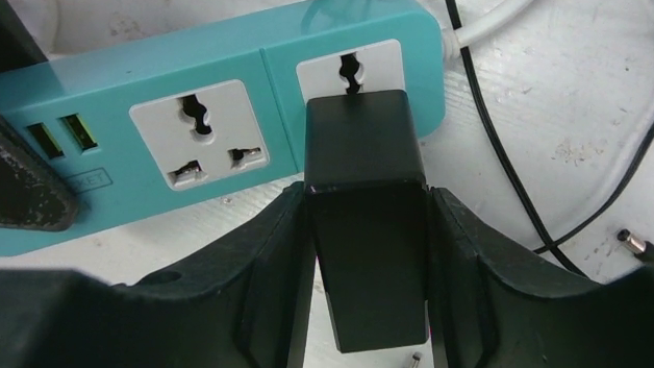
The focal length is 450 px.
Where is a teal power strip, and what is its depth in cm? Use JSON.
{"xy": [65, 99], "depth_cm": 12.2}
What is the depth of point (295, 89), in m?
0.139
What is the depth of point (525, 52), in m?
0.183
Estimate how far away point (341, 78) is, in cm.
13.9
